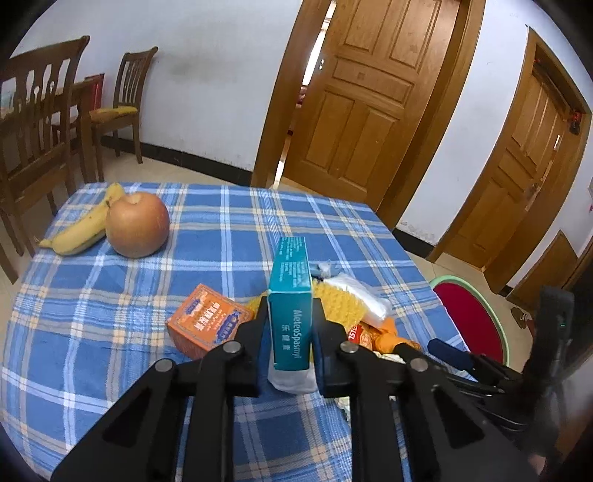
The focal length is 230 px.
[request] What's the distance from my viewpoint to the spot at (x=197, y=105)?
[reply] 1.191 m
[request] How far from the spot at (x=197, y=105) is the spot at (x=144, y=111)?
[reply] 0.521 m
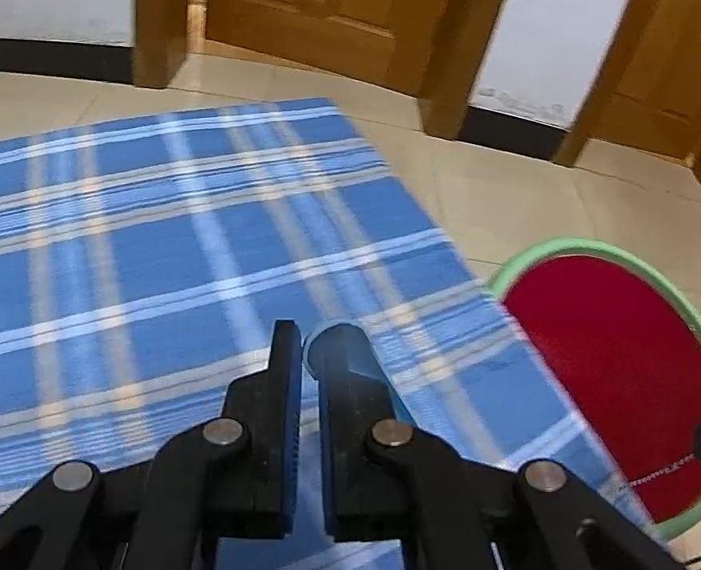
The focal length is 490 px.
[request] What's the distance from my viewpoint to the spot at (x=589, y=435)?
[reply] 0.249 m
[request] How far from the spot at (x=239, y=273) is the spot at (x=465, y=2)?
[reply] 1.194 m
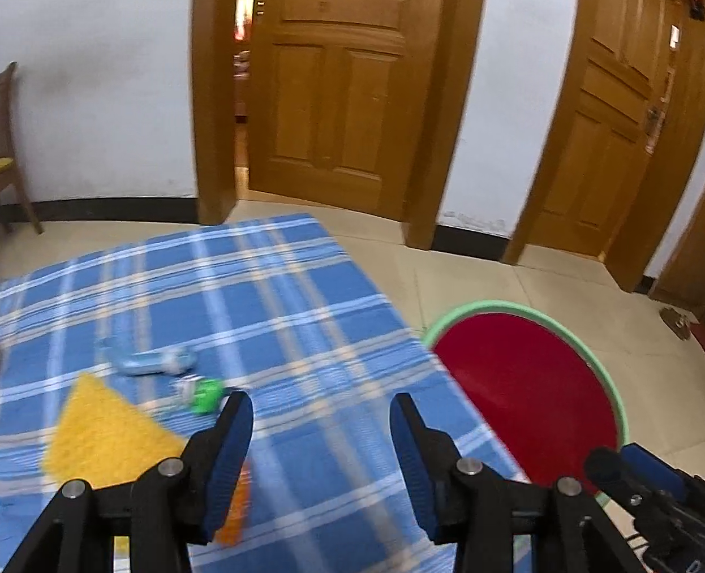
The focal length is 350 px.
[request] What's the distance from my viewpoint to the spot at (x=468, y=306)?
[reply] 0.348 m
[request] How far from the spot at (x=300, y=147) is the spot at (x=366, y=408)?
[reply] 1.491 m
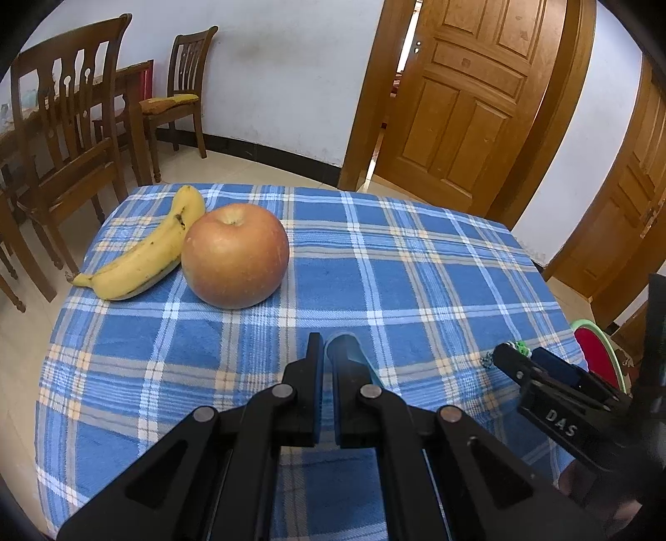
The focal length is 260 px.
[request] What's the distance from my viewpoint to the spot at (x=357, y=149)?
[reply] 1.206 m
[request] How far from the spot at (x=325, y=478) is the spot at (x=351, y=441)?
[reply] 0.076 m
